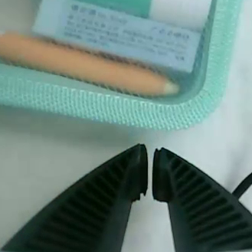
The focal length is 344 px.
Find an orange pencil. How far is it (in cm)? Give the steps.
Pixel: (50, 62)
Edge pixels: (43, 69), (51, 42)
Span in pixels = √((51 − 43)² + (69 − 42)²) = 28 px
Actual span ≈ 1.3 cm
Depth = focal length × actual span ÷ span in pixels = 344 × 1.3 ÷ 28 = 16.0 cm
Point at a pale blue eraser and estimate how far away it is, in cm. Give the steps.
Pixel: (115, 31)
Edge pixels: (38, 13), (195, 53)
Span in pixels = √((195 − 38)² + (53 − 13)²) = 162 px
Actual span ≈ 7.5 cm
Depth = focal length × actual span ÷ span in pixels = 344 × 7.5 ÷ 162 = 15.9 cm
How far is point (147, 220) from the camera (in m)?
0.175
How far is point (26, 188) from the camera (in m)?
0.167
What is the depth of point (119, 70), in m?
0.156
